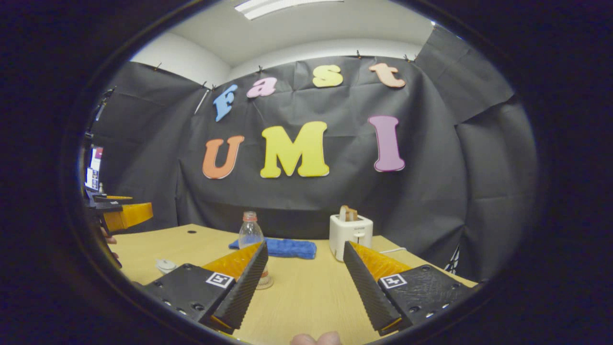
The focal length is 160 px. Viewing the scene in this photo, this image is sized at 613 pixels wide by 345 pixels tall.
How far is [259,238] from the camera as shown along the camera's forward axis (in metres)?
0.31

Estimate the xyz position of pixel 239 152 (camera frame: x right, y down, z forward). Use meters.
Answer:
(-0.416, -0.167, 0.868)

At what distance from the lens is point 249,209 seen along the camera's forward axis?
76.8 cm

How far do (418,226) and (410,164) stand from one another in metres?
0.35

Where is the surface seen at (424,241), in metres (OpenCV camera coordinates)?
(0.568, 0.361, 0.513)

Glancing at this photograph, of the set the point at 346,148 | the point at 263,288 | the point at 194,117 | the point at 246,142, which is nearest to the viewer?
the point at 263,288

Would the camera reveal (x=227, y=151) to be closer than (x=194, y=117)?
Yes

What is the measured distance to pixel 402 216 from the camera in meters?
0.60

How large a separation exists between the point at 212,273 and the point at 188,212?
125.0cm

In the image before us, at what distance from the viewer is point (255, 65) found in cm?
153.9

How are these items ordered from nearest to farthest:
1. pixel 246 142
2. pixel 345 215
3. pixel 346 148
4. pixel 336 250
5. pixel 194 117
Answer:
pixel 336 250, pixel 345 215, pixel 346 148, pixel 246 142, pixel 194 117

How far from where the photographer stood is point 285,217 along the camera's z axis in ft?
2.42

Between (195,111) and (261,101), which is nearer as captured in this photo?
(261,101)

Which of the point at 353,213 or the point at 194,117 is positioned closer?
the point at 353,213

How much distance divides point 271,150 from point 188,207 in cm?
86.6

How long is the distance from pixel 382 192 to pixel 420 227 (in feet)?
0.96

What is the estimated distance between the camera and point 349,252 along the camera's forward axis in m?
0.12

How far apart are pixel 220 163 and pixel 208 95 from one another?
1101 millimetres

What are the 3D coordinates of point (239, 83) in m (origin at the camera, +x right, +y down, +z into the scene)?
(-0.649, -1.003, 1.106)

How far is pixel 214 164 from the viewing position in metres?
0.89

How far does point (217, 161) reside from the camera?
88.9 cm

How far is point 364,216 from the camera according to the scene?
0.68m

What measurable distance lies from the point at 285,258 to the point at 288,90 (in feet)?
3.72
